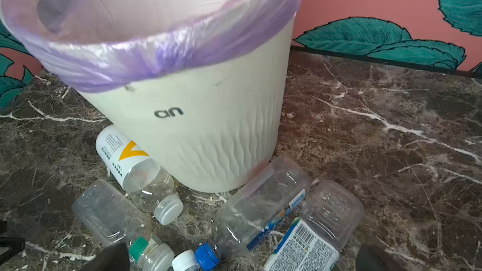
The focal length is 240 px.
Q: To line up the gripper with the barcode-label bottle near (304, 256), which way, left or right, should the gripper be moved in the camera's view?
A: right
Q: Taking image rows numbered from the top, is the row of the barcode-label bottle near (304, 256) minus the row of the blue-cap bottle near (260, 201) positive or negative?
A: positive
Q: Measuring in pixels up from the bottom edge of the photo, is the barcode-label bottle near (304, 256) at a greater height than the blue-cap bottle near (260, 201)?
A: no
